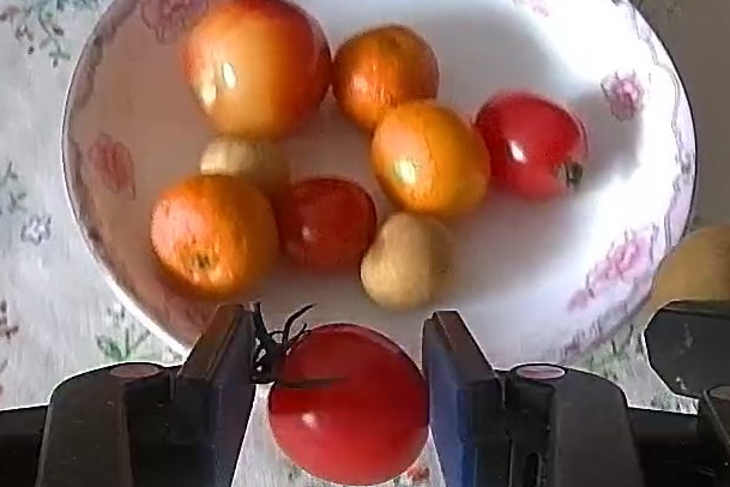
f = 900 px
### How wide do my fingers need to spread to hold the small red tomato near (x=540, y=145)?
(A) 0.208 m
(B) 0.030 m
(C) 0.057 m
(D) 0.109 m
B

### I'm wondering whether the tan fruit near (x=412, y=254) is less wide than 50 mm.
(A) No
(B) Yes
B

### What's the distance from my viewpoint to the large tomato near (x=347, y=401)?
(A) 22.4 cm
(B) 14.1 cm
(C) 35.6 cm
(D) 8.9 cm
B

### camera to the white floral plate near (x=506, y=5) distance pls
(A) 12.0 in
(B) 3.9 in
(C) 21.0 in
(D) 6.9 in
A

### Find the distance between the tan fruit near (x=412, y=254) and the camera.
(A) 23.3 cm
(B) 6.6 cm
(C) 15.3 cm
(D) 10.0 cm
A

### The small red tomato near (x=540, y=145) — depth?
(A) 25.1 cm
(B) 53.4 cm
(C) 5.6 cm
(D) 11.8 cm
A

